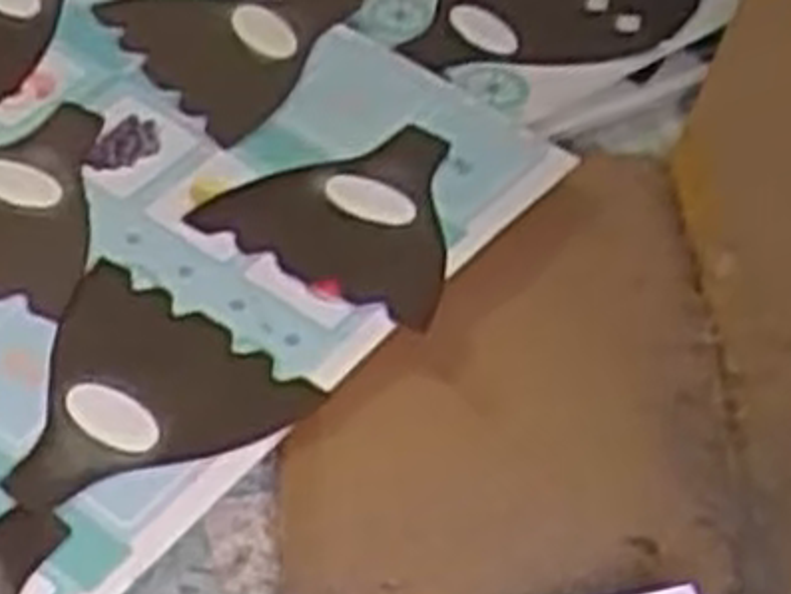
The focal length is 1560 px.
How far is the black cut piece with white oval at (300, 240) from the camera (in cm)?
82.0
